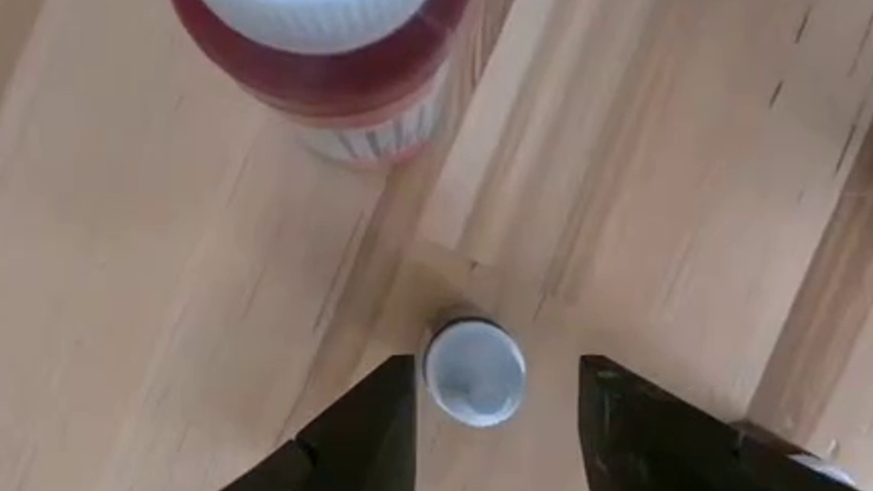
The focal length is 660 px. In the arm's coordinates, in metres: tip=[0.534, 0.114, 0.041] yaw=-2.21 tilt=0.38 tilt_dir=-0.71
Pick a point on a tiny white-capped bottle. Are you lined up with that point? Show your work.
Tiny white-capped bottle: at (474, 372)
Where the gripper would land: (501, 378)
Error right in the picture ≈ -0.005 m
Error up in the picture ≈ 0.001 m
Picture right, in the arm's axes = (cos(yaw), sin(yaw)) = (cos(-2.21), sin(-2.21)) = (-0.597, -0.803)
Picture up, in the arm's axes = (-sin(yaw), cos(yaw)) = (0.803, -0.597)
Move = error right * picture right + error up * picture up = -0.005 * (-0.597, -0.803) + 0.001 * (0.803, -0.597) = (0.004, 0.003) m
Target = tip + move = (0.534, 0.114) + (0.004, 0.003) = (0.538, 0.117) m
Distance to move = sqrt(0.004^2 + 0.003^2) = 0.005 m
Lined up (within 0.02 m)? 0.005 < 0.02, so yes
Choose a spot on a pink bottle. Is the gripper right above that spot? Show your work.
Pink bottle: at (321, 3)
Where the gripper would land: (501, 378)
Error right in the picture ≈ -0.023 m
Error up in the picture ≈ 0.041 m
Picture right, in the arm's axes = (cos(yaw), sin(yaw)) = (cos(-2.21), sin(-2.21)) = (-0.597, -0.803)
Picture up, in the arm's axes = (-sin(yaw), cos(yaw)) = (0.803, -0.597)
Move = error right * picture right + error up * picture up = -0.023 * (-0.597, -0.803) + 0.041 * (0.803, -0.597) = (0.047, -0.006) m
Target = tip + move = (0.534, 0.114) + (0.047, -0.006) = (0.581, 0.108) m
Distance to move = sqrt(0.047^2 + (-0.006)^2) = 0.047 m
Lined up (within 0.02 m)? 0.047 >= 0.02, so no
